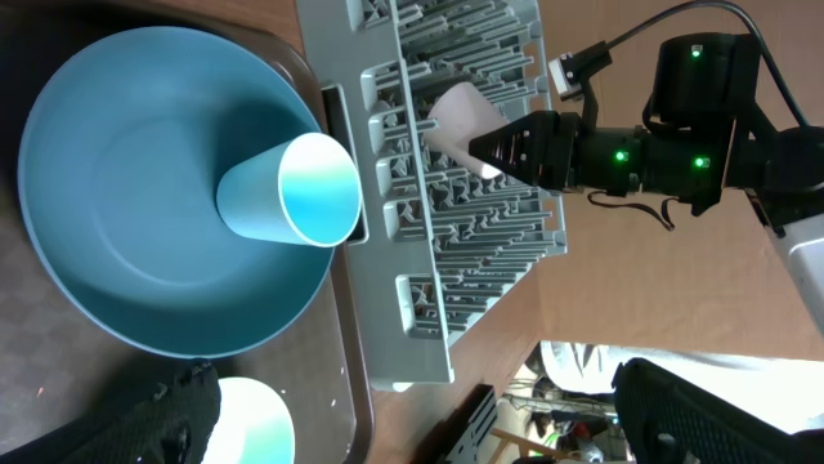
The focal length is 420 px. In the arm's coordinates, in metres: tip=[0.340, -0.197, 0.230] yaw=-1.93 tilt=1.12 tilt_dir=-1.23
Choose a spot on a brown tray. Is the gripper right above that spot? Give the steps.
Brown tray: pixel (70, 366)
Going straight down, the gripper lands at: (35, 330)
Error right in the image ≈ 0.018 m
Error up in the image ≈ -0.021 m
Image right, in the arm's axes = (cos(yaw), sin(yaw)) = (cos(-1.93), sin(-1.93)) = (-0.352, -0.936)
Image up, in the arm's axes = (-sin(yaw), cos(yaw)) = (0.936, -0.352)
Move = error right * image right + error up * image up = 0.018 * (-0.352, -0.936) + (-0.021) * (0.936, -0.352) = (-0.026, -0.009) m
New position = tip + move = (0.340, -0.197) + (-0.026, -0.009) = (0.314, -0.206) m
Length of the move = sqrt((-0.026)^2 + (-0.009)^2) = 0.028 m
Lined up (within 0.02 m)? 0.028 >= 0.02, so no
